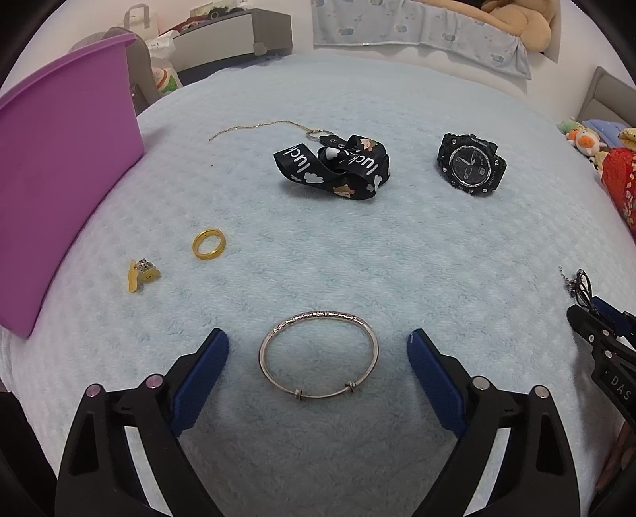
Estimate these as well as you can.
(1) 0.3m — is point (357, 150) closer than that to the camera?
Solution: Yep.
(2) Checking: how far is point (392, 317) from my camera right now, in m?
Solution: About 0.113m.
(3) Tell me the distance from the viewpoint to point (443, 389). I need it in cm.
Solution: About 7.1cm.
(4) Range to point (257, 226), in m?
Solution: About 0.151m.
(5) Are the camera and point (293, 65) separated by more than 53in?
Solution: Nope.
